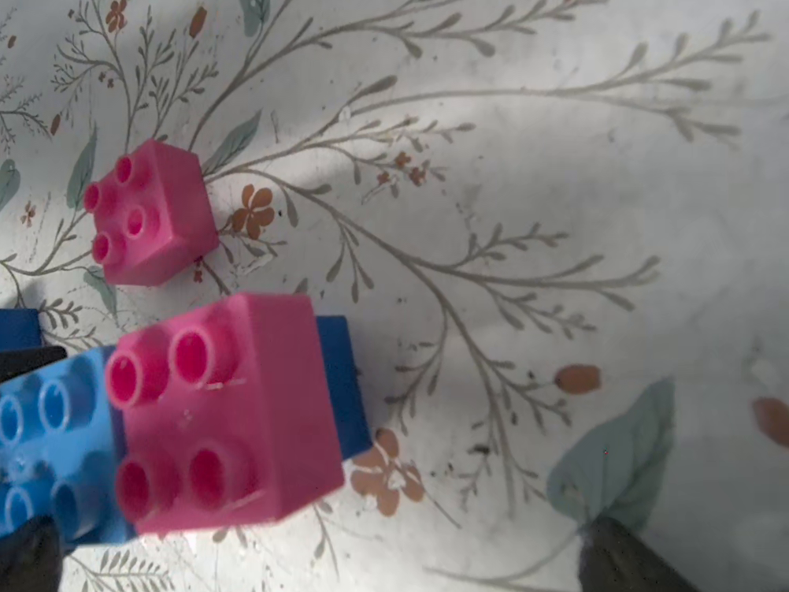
Q1. Would the pink brick at (216, 388) need a longer hook than the dark blue lego brick at (6, 329) to pull it in to the camera?
A1. No

Q2. Once the image is turned upside down by a half-turn rotation, is the pink brick at (216, 388) on the left or right of the dark blue lego brick at (6, 329)?
A2. Left

Q3. If the pink brick at (216, 388) were turned to face the dark blue lego brick at (6, 329), would it be facing to the right or left in the photo?
A3. Left

